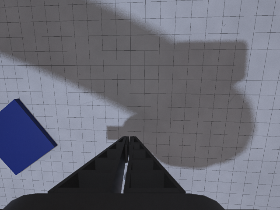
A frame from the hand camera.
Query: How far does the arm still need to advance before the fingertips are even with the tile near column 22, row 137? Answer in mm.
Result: Something like 32 mm.
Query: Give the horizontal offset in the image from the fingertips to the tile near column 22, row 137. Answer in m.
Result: Should be 0.139 m left.
